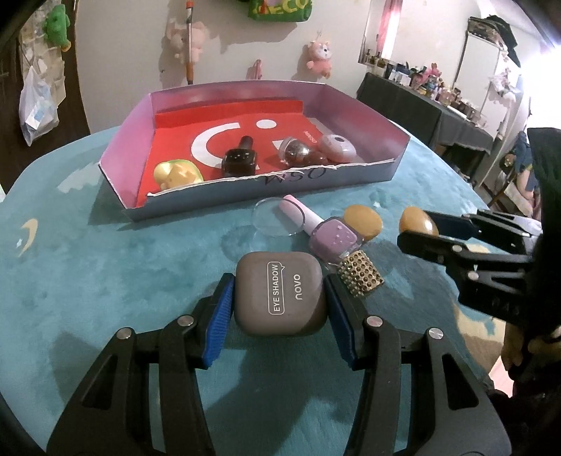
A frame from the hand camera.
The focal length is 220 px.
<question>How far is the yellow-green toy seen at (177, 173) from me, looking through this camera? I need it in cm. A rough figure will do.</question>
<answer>15 cm</answer>
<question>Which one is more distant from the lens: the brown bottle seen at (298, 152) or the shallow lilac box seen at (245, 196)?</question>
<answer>the brown bottle</answer>
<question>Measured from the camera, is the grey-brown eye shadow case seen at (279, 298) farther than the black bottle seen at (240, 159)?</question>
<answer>no</answer>
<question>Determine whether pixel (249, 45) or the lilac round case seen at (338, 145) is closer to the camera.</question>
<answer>the lilac round case seen at (338, 145)</answer>
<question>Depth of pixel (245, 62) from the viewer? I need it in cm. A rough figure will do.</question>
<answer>96 cm</answer>
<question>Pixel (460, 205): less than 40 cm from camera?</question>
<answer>yes</answer>
